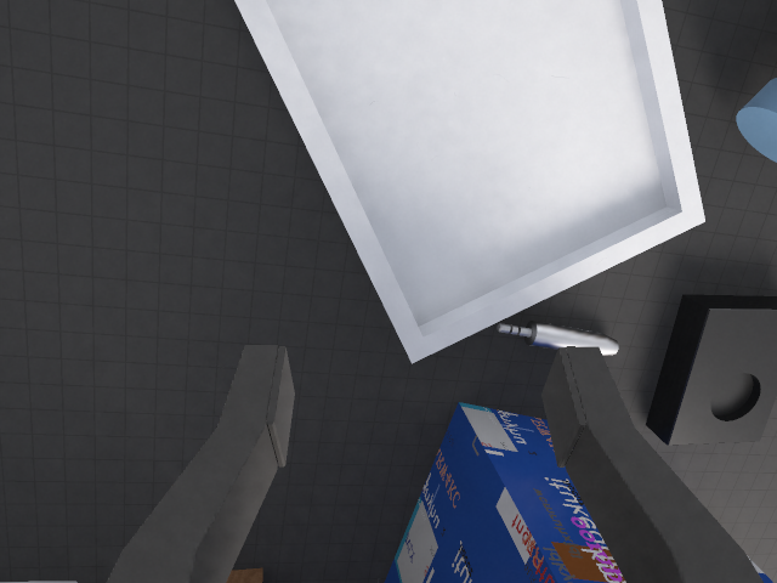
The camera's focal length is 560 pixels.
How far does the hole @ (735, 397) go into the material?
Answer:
About 0.4 centimetres
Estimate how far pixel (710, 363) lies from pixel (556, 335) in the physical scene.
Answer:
About 6.8 centimetres
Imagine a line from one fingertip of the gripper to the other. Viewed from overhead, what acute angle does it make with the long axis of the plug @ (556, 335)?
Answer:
About 14 degrees
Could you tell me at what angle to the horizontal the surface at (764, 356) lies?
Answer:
About 0 degrees
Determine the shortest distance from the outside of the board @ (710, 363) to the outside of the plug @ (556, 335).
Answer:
About 2.9 centimetres
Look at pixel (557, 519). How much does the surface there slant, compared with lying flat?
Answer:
About 90 degrees
